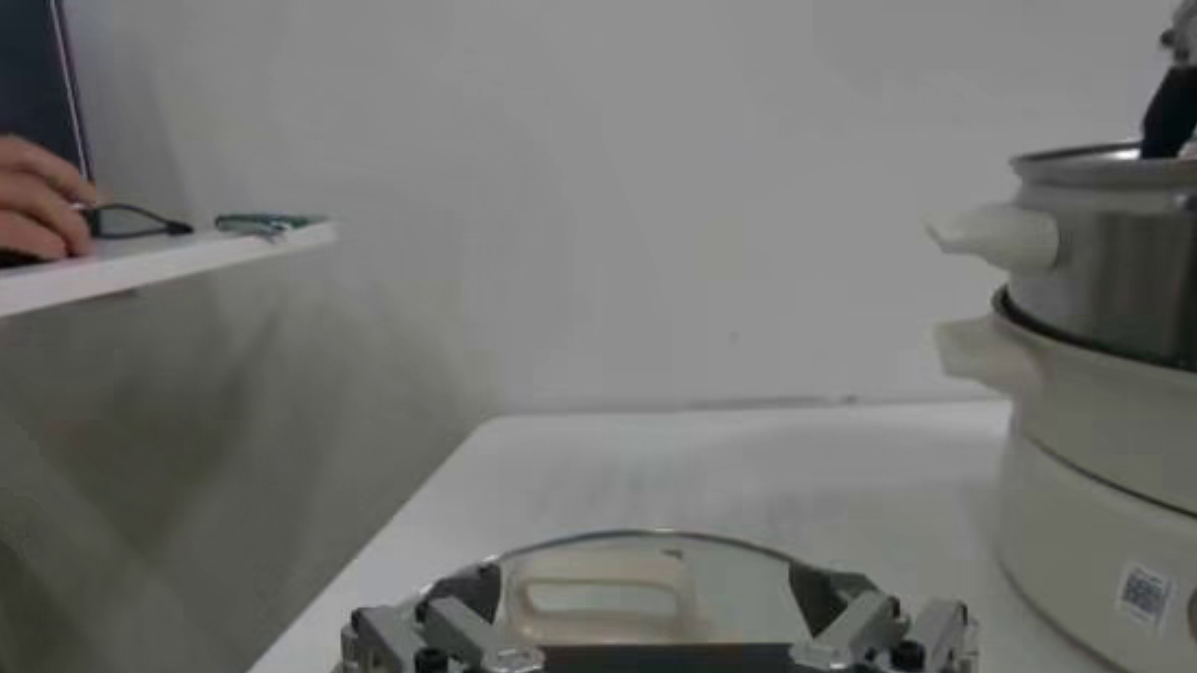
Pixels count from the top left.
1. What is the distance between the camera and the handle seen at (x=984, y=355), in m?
0.346 m
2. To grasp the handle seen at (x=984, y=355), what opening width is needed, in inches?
1.1 in
